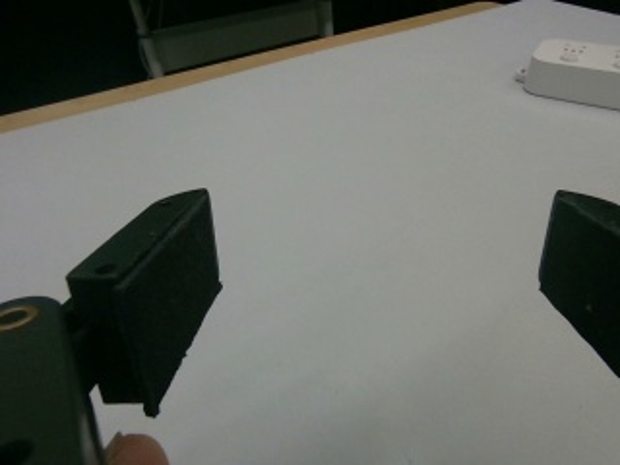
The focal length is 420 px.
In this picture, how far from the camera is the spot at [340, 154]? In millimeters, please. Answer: 327
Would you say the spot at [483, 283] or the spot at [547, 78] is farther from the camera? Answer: spot at [547, 78]
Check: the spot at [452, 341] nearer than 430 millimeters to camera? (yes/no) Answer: Yes.
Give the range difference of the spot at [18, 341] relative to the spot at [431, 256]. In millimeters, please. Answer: -164
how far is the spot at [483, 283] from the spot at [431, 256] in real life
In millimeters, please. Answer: 32
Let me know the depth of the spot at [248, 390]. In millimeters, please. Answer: 182
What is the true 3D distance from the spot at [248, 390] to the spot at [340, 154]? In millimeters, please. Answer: 200
